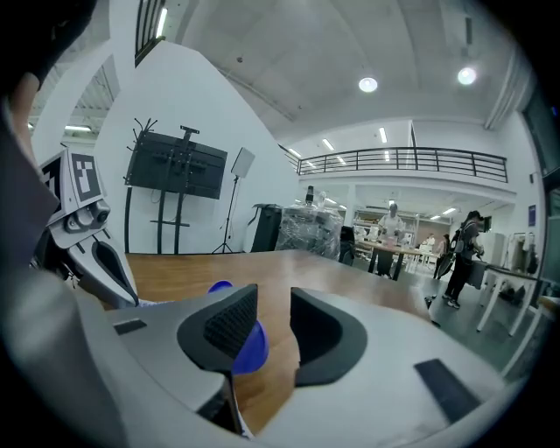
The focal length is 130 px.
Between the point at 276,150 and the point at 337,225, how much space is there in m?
2.235

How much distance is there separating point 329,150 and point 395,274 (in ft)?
23.938

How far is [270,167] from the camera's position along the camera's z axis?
2.636m

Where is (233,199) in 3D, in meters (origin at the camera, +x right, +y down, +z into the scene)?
(-0.745, -0.399, 2.123)

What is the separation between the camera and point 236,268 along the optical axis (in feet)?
1.159

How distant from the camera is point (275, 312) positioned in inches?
8.10

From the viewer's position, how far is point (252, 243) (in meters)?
2.114

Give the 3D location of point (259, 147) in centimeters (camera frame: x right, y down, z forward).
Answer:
(-36.1, -147.7, 236.8)

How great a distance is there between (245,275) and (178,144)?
71.79 inches

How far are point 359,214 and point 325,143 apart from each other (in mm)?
4394

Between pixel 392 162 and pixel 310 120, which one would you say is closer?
pixel 392 162

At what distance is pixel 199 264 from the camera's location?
1.033ft

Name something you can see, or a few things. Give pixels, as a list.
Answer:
- blue lid (248, 346)

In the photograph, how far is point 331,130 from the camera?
471.3 cm

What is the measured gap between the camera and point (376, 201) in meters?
4.710

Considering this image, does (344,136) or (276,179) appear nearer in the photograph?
(276,179)

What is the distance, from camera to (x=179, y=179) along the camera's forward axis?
1305 millimetres
